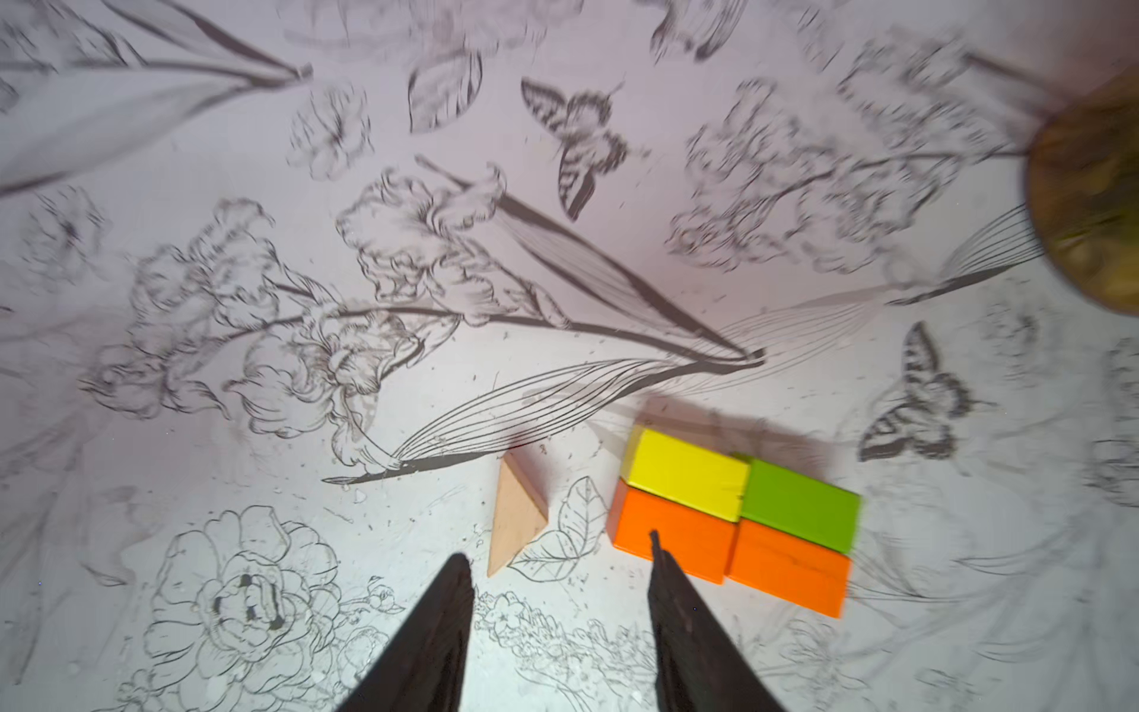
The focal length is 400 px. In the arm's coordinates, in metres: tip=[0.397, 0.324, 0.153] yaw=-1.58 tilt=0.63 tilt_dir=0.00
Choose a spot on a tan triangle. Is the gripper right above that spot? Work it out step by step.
Tan triangle: at (516, 518)
Spot straight below the gripper: (563, 482)
Gap right in the image ≈ -0.026 m
Gap up in the image ≈ -0.016 m
Image right, in the arm's axes = (cos(yaw), sin(yaw)) = (cos(-1.58), sin(-1.58)) = (-0.009, -1.000)
Image up, in the arm's axes = (-sin(yaw), cos(yaw)) = (1.000, -0.009)
Move = gap right × image right + gap up × image up = -0.026 × (-0.009, -1.000) + (-0.016) × (1.000, -0.009) = (-0.016, 0.026) m
Goal = tip + move = (0.397, 0.324) + (-0.016, 0.026) = (0.381, 0.350) m
Length of the move = √((-0.016)² + 0.026²) = 0.031 m
Lined up (within 0.02 m)? 0.031 ≥ 0.02, so no
